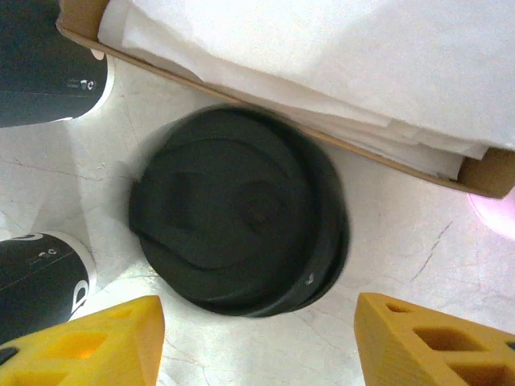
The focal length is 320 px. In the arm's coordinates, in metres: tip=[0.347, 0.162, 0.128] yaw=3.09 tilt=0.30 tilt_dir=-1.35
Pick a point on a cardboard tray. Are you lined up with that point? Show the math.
Cardboard tray: pixel (488, 177)
Spot straight below the gripper: (272, 218)
Offset right in the picture ≈ 0.099 m
Offset up in the picture ≈ 0.032 m
Picture right, in the arm's axes = (cos(yaw), sin(yaw)) = (cos(3.09), sin(3.09)) = (-0.999, 0.052)
Picture up, in the arm's axes = (-sin(yaw), cos(yaw)) = (-0.052, -0.999)
Move = offset right × picture right + offset up × picture up = 0.099 × (-0.999, 0.052) + 0.032 × (-0.052, -0.999) = (-0.101, -0.027) m
Goal = tip + move = (0.347, 0.162) + (-0.101, -0.027) = (0.246, 0.135) m
Length of the move = √((-0.101)² + (-0.027)²) = 0.105 m
Lined up (within 0.02 m)? 0.105 ≥ 0.02, so no
